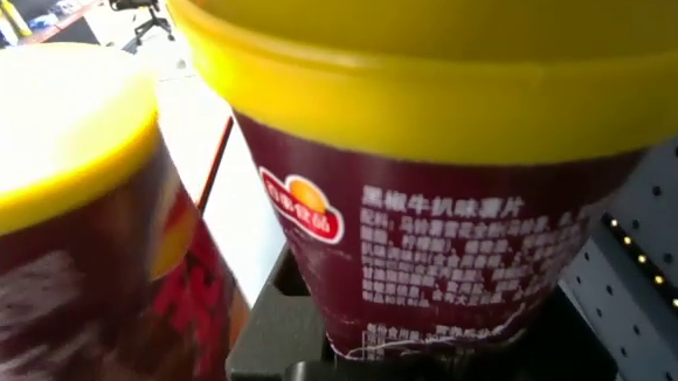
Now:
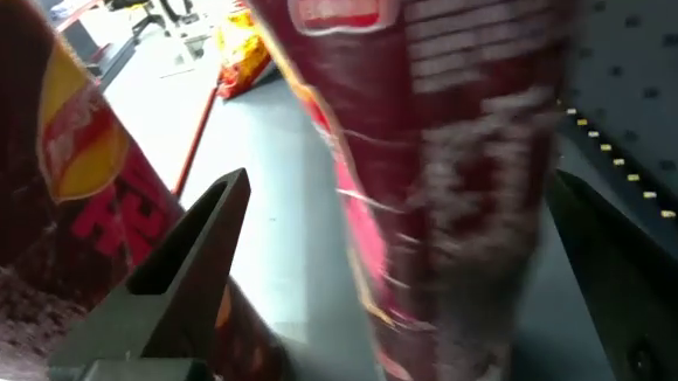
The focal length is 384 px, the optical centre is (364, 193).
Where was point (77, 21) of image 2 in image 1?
[82, 18]
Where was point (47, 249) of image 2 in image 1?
[138, 332]
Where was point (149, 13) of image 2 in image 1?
[154, 16]
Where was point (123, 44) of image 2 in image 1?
[125, 44]
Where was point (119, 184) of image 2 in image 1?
[189, 257]
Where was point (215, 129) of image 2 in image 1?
[234, 162]
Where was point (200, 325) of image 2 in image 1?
on the gripper
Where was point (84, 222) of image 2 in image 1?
[164, 301]
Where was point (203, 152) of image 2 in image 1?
[223, 185]
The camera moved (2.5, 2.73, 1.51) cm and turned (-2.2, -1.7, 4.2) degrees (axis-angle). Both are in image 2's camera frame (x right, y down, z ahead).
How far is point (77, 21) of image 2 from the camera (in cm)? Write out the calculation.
Match in image 1: (82, 18)
Lens distortion: small
Without the rotation = (82, 18) rotated by (2.2, 1.7, -4.2) degrees = (82, 25)
Shift in x = 82 - 77 = 5 px, too small to triangulate
Estimated depth ≈ 302.5 cm
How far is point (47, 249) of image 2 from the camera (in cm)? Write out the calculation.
Match in image 1: (138, 332)
Lens distortion: small
Without the rotation = (138, 332) rotated by (2.2, 1.7, -4.2) degrees = (166, 329)
Shift in x = 166 - 47 = 119 px
Pixels from centre = 166 - 364 = -198 px
Depth = (focal length · move right - pixels from centre · move ahead) / shift = (384 · 2.5 - (-198) · 1.51) / 119 = (960 - (-298.98)) / 119 = 1258.98 / 119 = 10.6 cm
